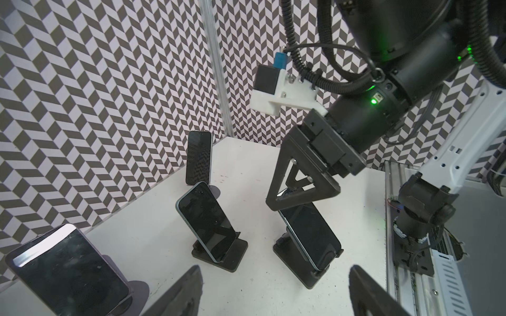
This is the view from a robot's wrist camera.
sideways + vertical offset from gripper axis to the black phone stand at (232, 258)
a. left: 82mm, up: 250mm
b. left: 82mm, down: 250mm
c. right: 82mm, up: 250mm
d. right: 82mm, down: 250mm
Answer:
b
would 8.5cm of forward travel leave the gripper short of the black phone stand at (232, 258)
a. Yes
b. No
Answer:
a
